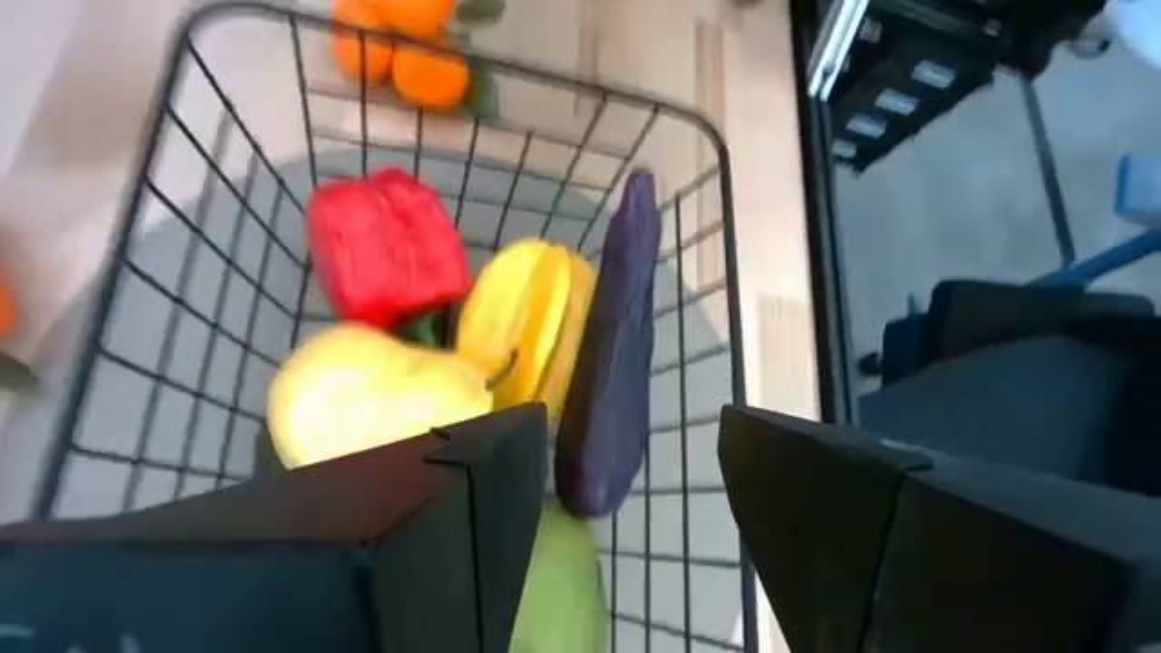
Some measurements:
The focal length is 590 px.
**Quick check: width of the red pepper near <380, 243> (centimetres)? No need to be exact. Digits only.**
6

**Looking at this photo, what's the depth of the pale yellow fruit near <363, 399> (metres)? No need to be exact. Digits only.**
0.22

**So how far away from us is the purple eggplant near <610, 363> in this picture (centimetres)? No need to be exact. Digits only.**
25

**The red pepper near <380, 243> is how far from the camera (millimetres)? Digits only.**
255

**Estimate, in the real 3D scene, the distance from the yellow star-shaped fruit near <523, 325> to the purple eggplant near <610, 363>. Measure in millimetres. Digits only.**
52

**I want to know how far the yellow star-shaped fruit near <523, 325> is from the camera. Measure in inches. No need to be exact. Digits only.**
11

